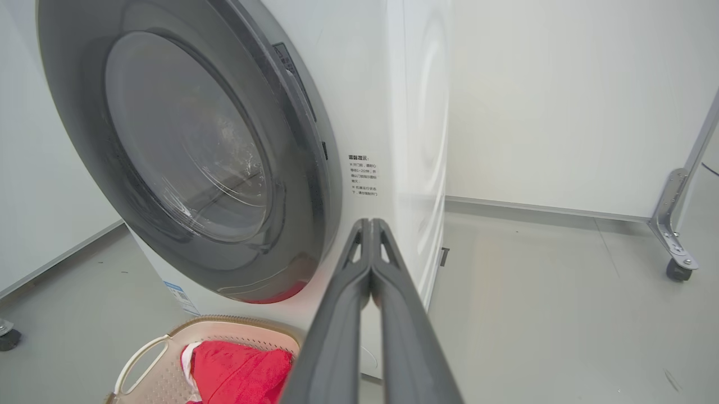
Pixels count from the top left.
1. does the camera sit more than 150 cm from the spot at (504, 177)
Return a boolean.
False
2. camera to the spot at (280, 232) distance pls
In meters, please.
About 0.344 m
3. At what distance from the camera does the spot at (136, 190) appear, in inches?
About 18.2 in
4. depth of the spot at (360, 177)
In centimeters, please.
About 29.5 cm
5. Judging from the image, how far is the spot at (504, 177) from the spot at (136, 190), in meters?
About 0.904 m
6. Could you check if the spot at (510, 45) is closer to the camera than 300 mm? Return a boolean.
False
